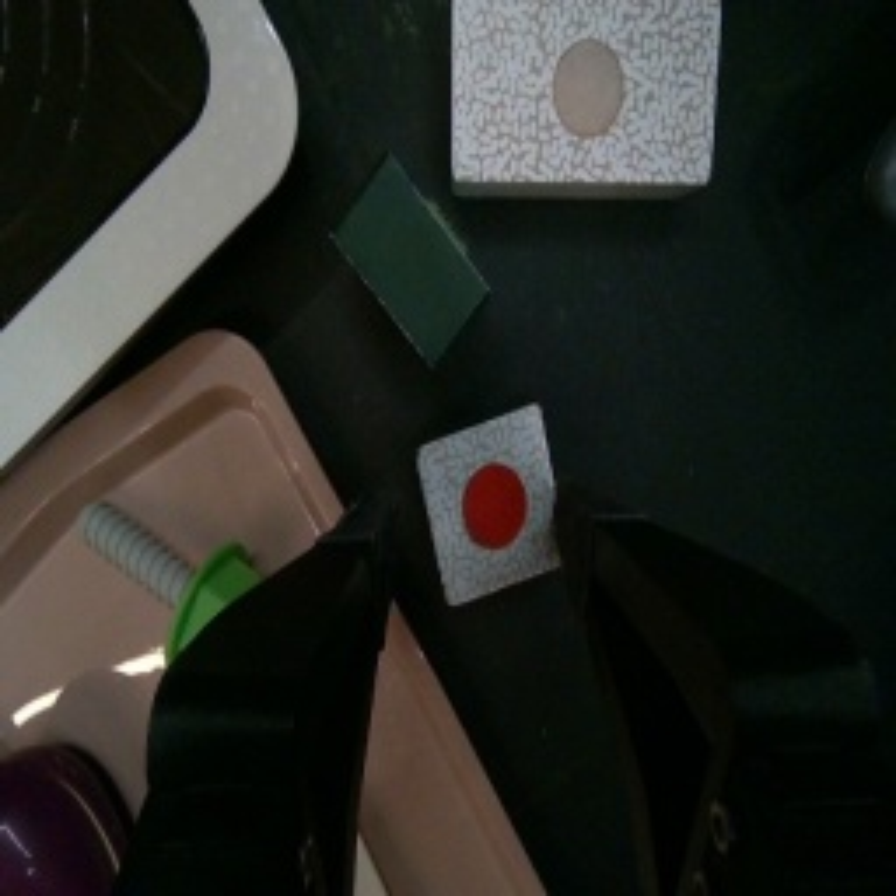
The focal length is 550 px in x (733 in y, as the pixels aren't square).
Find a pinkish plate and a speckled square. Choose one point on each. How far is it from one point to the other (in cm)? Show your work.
Pinkish plate: at (246, 491), depth ≈ 16.8 cm
Speckled square: at (589, 71), depth ≈ 13.8 cm
Difference across the image ≈ 12.7 cm
Depth difference = 16.8 - 13.8 = 3.0 cm
Straight-line distance = √(difference across the image² + depth difference²) = √(12.7² + 3.0²) = 13.0 cm
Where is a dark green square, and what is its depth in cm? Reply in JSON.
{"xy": [414, 257], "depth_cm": 12.7}
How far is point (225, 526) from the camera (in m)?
0.169
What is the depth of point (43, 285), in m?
0.135
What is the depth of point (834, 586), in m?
0.175
